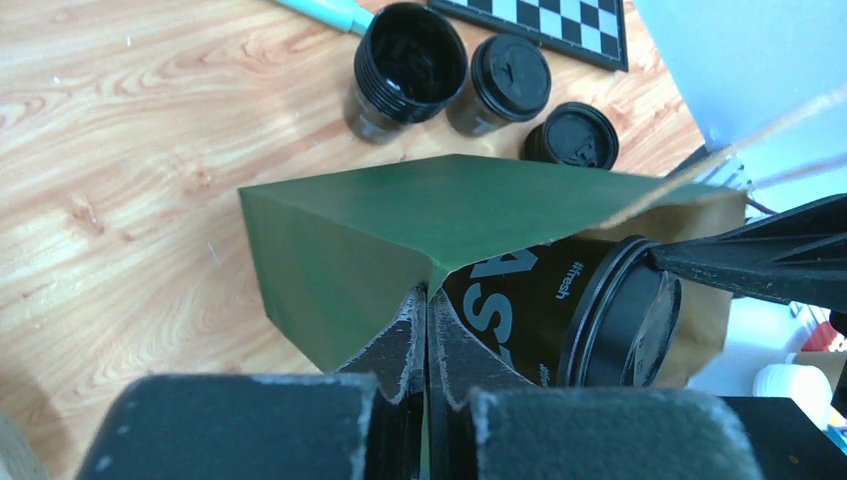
[INFO] left or right from the gripper to the black coffee cup at (410, 60): left
[INFO] gripper advance to level with the paper bag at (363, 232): 0.031 m
[INFO] the black coffee cup at (410, 60) axial distance ahead of gripper: 0.306 m
[INFO] left or right from the gripper to the paper bag: left
